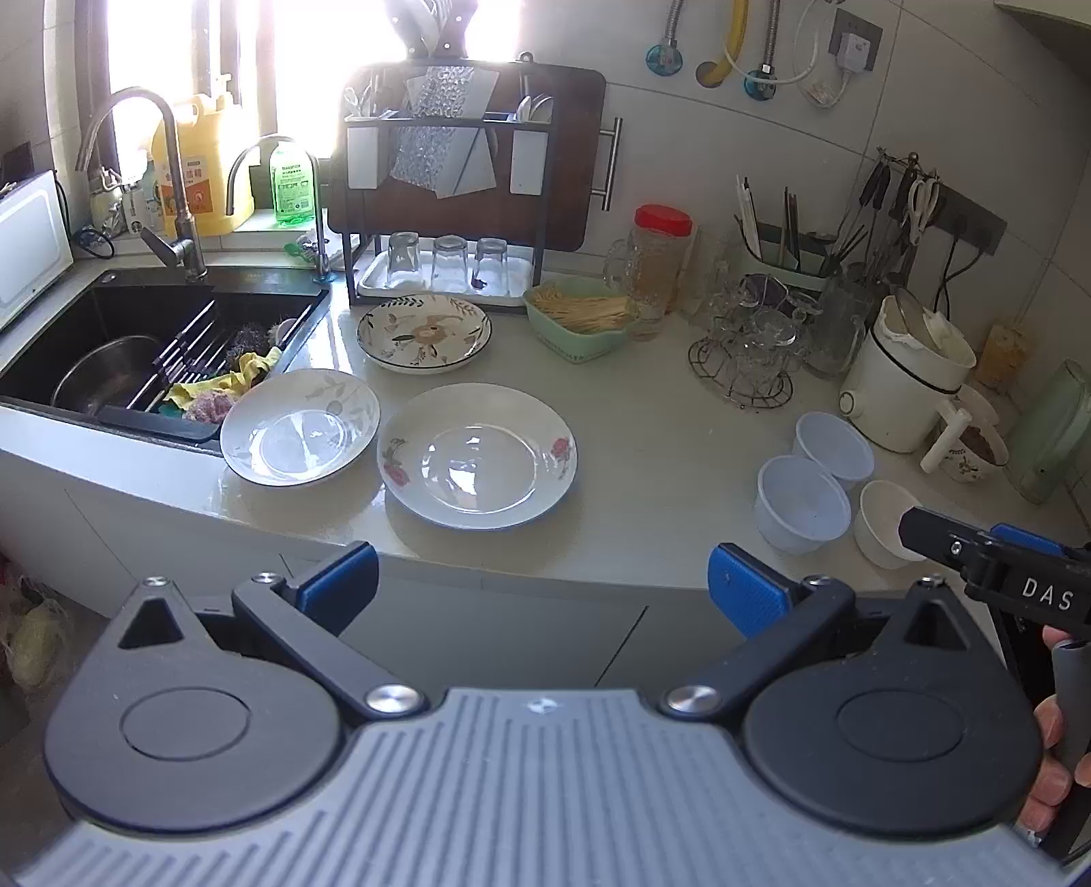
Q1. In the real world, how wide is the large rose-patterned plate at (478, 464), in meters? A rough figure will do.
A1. 0.21 meters

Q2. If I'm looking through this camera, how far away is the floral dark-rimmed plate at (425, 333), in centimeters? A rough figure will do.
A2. 71 centimeters

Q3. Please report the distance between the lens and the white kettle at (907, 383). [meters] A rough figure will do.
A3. 0.58 meters

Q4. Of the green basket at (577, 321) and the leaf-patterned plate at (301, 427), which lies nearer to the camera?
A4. the leaf-patterned plate

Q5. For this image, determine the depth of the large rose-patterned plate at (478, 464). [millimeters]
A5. 547 millimeters

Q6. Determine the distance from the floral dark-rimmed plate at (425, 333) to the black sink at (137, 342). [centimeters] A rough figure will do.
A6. 72 centimeters

